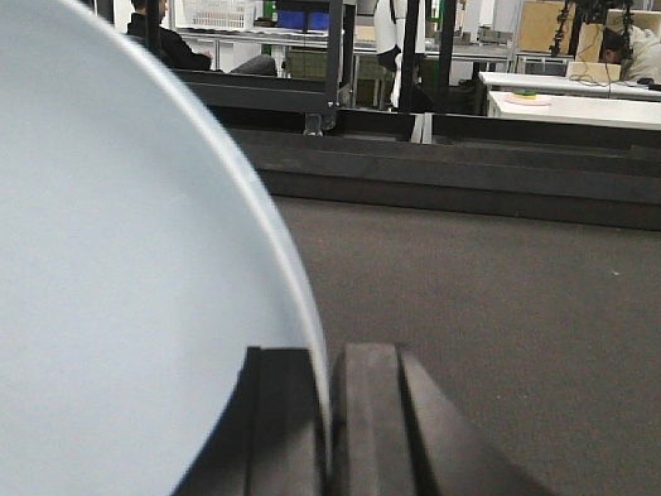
If you measured straight from the spot at (655,480) to the spot at (20,318) with a ruler, what would you get, in cm? Answer in JSON.
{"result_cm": 45.7}
If you measured from the camera, how much farther would the spot at (20,318) be than the spot at (225,191), in cm? Answer in JSON.
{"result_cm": 3.7}
Camera distance of the spot at (59,253), in cm? Answer in JSON.
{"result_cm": 15.3}
Tell me how far into the scene the spot at (655,480) sits, measured from the camera. In cm, please. Answer in JSON.
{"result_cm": 46.0}
Estimate depth: the spot at (150,124). In cm, please. Answer in JSON.
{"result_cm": 12.6}
What depth does the camera see the spot at (500,240) at, in cm? Answer in JSON.
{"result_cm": 88.2}
